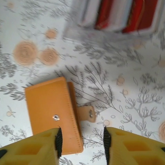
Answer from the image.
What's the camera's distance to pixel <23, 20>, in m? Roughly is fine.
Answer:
Its depth is about 0.23 metres.
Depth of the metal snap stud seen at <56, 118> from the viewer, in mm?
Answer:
Somewhere near 181 millimetres.
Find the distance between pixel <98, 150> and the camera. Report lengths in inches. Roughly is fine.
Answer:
Roughly 8 inches.
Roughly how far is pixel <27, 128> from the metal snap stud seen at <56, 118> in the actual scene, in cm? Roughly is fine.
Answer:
Estimated: 7 centimetres.
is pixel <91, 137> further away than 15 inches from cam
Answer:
no
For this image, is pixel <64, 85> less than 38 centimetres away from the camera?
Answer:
yes
